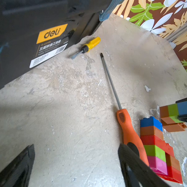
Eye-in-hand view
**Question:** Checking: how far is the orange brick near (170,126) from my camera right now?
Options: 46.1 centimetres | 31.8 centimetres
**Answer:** 31.8 centimetres

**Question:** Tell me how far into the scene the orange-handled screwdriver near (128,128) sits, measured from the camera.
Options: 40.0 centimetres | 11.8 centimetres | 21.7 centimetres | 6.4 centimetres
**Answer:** 21.7 centimetres

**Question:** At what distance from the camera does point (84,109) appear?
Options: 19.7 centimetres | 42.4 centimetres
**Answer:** 19.7 centimetres

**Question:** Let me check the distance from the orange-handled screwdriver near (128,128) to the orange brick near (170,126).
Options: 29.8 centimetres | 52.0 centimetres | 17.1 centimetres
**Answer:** 17.1 centimetres

